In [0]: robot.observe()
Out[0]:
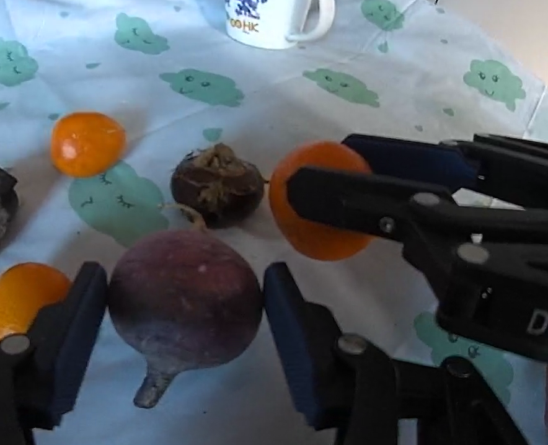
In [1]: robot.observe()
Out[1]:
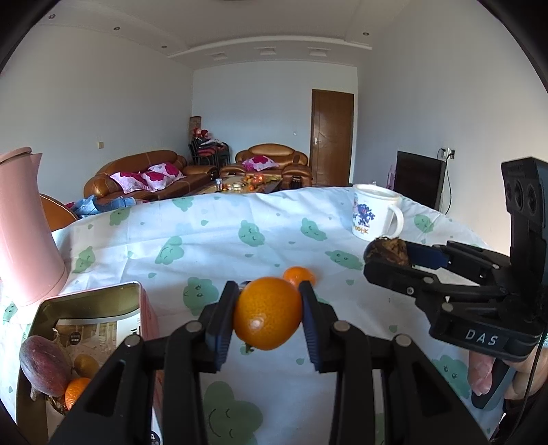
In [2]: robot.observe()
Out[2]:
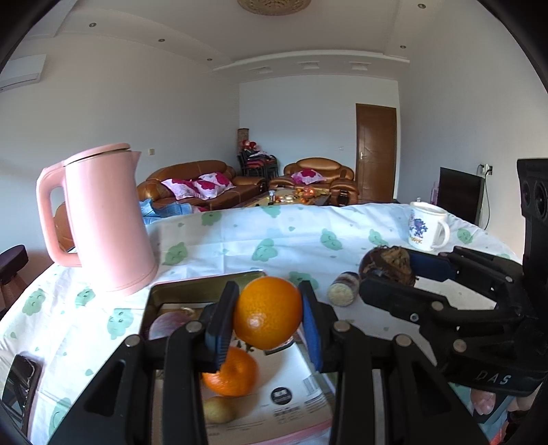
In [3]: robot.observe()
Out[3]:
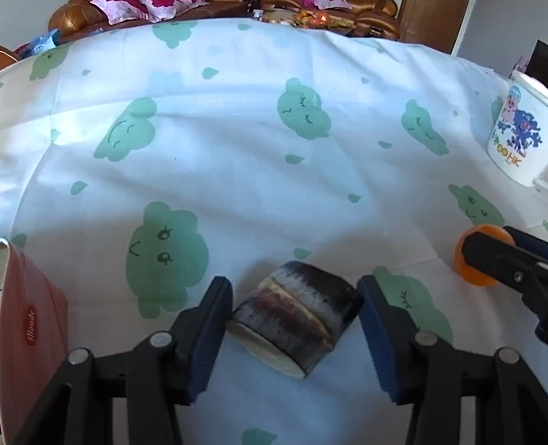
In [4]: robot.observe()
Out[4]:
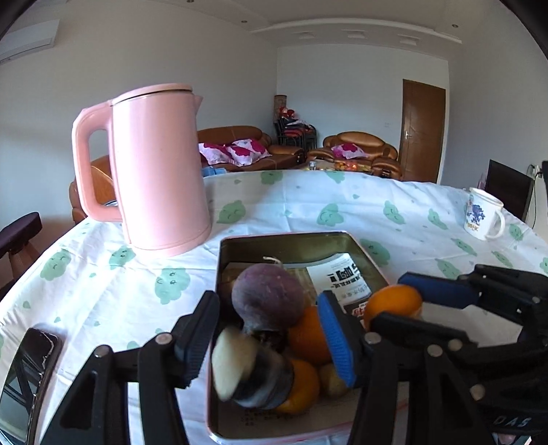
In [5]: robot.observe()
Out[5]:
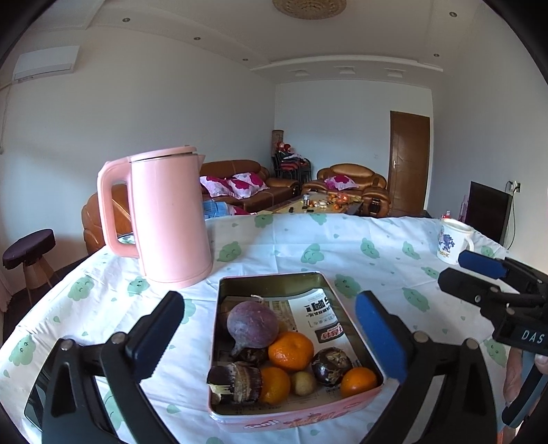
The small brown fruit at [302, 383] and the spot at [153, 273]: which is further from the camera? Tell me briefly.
Looks like the spot at [153, 273].
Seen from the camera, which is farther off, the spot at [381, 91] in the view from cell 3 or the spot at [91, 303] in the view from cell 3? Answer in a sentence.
The spot at [381, 91] in the view from cell 3, it's more distant.
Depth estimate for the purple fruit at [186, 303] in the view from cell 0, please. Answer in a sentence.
That's 10.3 centimetres.
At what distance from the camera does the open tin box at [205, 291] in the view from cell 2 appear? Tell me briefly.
25.4 centimetres or so.
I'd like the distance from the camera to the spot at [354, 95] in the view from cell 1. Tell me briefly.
Looks like 333.8 centimetres.
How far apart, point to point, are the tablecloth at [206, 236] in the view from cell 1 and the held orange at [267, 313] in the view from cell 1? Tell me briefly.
Estimated: 29.2 centimetres.
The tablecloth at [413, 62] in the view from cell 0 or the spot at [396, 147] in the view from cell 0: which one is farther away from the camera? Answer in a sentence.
The tablecloth at [413, 62] in the view from cell 0 is the more distant one.
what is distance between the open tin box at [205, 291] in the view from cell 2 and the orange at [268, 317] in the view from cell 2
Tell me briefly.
Around 18.6 centimetres, point to point.
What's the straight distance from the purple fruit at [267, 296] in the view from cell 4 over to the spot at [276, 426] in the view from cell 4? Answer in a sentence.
I get 9.3 centimetres.
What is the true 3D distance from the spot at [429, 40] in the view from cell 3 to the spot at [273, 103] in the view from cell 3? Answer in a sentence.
It comes to 420.8 centimetres.
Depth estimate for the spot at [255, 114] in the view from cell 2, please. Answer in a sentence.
The camera is 417.7 centimetres from the spot at [255, 114] in the view from cell 2.
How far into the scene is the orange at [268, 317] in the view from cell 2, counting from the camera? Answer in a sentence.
I'd say 9.0 centimetres.
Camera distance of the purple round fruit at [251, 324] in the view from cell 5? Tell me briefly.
Approximately 17.6 centimetres.
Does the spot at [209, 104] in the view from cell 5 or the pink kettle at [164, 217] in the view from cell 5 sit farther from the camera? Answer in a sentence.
That would be the spot at [209, 104] in the view from cell 5.
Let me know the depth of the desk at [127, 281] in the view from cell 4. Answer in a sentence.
It's roughly 22.6 centimetres from the lens.
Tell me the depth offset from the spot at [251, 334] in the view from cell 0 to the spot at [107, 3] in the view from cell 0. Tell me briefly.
17.1 centimetres behind.
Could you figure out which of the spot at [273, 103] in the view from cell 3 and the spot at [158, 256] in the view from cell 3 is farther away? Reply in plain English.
Looks like the spot at [273, 103] in the view from cell 3.
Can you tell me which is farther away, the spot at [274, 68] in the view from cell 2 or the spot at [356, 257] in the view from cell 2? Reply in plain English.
The spot at [274, 68] in the view from cell 2, I'd say.
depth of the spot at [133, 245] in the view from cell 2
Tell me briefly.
Roughly 27.6 centimetres from the viewpoint.
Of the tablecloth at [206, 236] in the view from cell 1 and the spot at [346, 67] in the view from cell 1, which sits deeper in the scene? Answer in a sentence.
The more distant is the spot at [346, 67] in the view from cell 1.
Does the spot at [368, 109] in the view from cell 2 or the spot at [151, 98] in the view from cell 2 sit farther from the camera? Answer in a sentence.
That would be the spot at [368, 109] in the view from cell 2.
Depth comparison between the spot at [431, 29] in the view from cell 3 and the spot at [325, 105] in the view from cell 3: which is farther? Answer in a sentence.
The spot at [431, 29] in the view from cell 3 is the farther one.
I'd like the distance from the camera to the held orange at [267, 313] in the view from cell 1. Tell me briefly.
9.0 centimetres, roughly.
